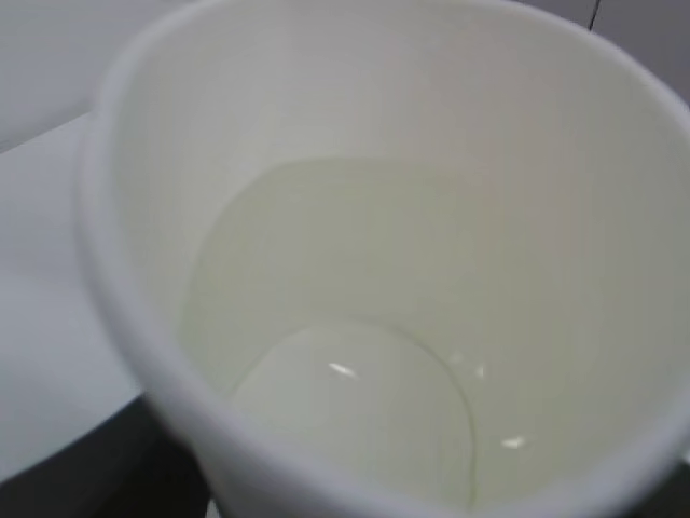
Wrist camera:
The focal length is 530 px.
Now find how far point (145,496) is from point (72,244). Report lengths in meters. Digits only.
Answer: 0.323
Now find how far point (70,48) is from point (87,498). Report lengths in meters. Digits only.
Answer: 0.480
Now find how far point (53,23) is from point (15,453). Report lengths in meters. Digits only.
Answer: 0.345
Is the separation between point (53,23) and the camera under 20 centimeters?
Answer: Nope
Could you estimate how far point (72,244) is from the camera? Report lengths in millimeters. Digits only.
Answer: 355
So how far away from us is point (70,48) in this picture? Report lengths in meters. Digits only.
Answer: 0.454
